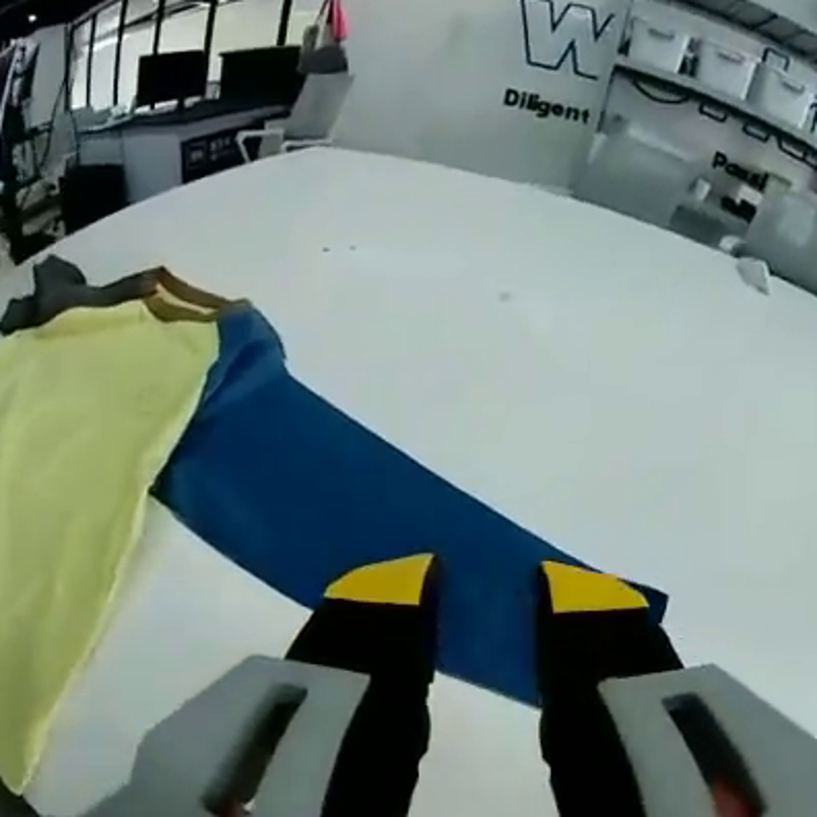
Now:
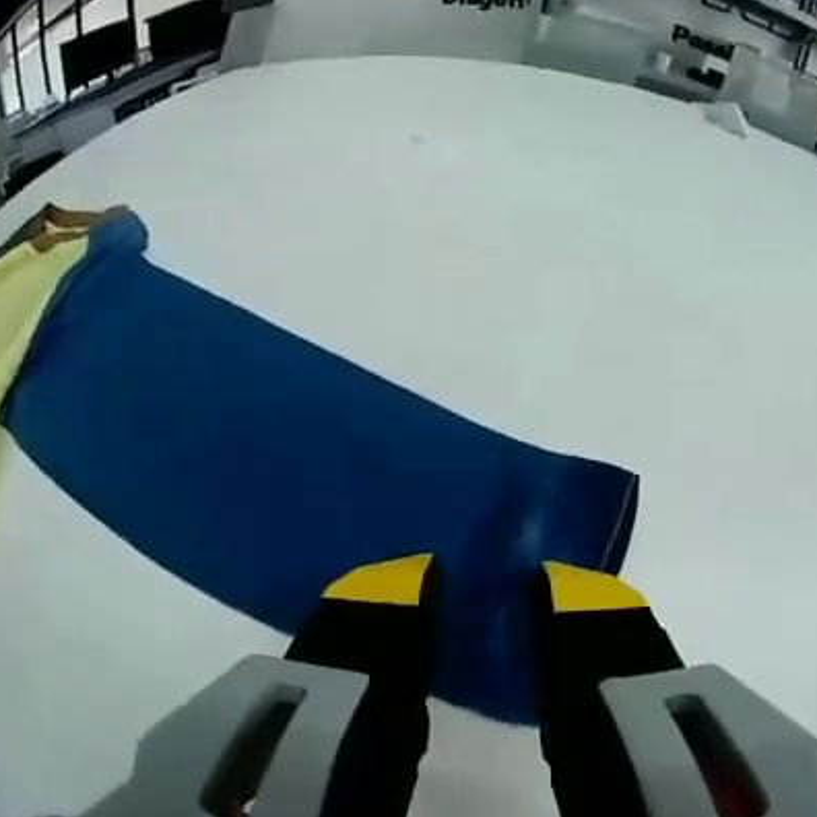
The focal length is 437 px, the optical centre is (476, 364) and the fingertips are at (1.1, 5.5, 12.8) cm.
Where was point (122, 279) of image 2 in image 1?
[266, 387]
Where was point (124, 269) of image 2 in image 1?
[268, 378]
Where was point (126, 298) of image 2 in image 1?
[270, 405]
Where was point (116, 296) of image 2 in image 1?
[261, 401]
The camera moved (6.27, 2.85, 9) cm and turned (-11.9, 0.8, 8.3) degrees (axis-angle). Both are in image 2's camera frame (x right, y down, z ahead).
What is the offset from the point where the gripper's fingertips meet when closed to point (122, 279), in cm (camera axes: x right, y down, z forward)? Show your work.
In image 1: (266, 387)
Lens distortion: too large to triangulate
Depth ≈ 19.4 cm
Right of the camera ≈ -21.2 cm
Down from the camera ≈ -5.1 cm
Offset = (right, down, depth) - fingertips = (-21.2, -5.1, 19.4) - (1.1, 5.5, 12.8) = (-22.3, -10.6, 6.6) cm
If I closed now, would that point be between the fingertips? no
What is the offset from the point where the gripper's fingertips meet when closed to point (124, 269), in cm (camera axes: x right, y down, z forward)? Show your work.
In image 1: (268, 378)
Lens distortion: too large to triangulate
Depth ≈ 20.0 cm
Right of the camera ≈ -21.8 cm
Down from the camera ≈ -5.9 cm
Offset = (right, down, depth) - fingertips = (-21.8, -5.9, 20.0) - (1.1, 5.5, 12.8) = (-22.9, -11.4, 7.2) cm
If I closed now, would that point be between the fingertips? no
